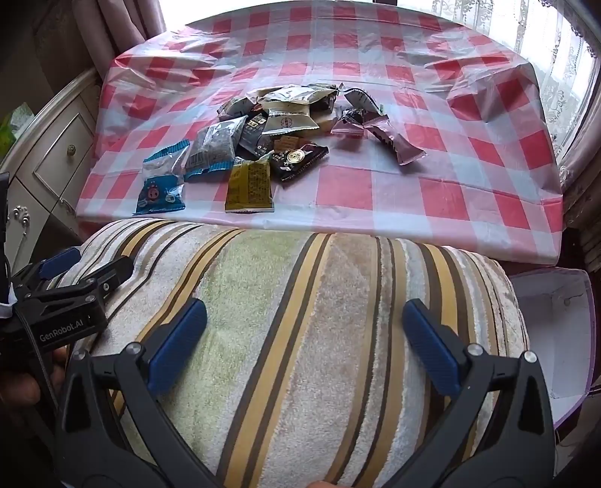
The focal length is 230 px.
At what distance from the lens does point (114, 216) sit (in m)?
0.246

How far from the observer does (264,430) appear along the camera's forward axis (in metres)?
0.064

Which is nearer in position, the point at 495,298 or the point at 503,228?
the point at 495,298

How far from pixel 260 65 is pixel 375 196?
435mm

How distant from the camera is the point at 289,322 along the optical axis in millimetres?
106

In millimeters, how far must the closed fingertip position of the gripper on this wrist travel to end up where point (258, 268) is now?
32

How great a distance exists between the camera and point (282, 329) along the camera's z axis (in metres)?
0.103

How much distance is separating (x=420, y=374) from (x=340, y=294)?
0.191ft

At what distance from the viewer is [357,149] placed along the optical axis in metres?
0.259

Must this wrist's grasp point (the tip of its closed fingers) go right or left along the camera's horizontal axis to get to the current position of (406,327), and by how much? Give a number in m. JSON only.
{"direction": "right", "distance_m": 0.048}

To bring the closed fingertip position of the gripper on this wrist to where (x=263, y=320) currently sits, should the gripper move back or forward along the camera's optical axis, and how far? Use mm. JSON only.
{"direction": "back", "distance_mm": 22}

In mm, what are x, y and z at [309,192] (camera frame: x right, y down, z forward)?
(5, -41, 230)

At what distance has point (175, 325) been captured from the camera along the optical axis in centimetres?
7.9

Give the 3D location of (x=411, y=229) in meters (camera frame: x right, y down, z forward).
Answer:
(0.099, -0.003, 0.198)

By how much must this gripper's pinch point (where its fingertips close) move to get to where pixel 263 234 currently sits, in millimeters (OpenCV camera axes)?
(-31, -36, 36)

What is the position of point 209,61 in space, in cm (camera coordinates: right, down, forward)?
(-23.7, -42.7, 42.0)

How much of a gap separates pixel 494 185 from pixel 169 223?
37.5cm

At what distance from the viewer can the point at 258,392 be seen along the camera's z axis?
7.8 centimetres

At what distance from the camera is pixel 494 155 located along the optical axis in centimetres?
25.1

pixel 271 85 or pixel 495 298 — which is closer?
pixel 495 298

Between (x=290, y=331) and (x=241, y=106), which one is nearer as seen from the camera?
(x=290, y=331)

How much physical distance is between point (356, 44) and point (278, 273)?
54.2 cm

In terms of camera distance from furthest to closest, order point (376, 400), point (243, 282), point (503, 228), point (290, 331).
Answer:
point (503, 228) → point (243, 282) → point (290, 331) → point (376, 400)

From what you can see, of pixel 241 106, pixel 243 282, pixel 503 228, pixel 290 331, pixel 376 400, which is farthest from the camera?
pixel 241 106

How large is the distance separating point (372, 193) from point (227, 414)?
0.217 meters

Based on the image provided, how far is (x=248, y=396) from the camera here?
76mm

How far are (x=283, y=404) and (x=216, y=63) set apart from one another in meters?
0.641
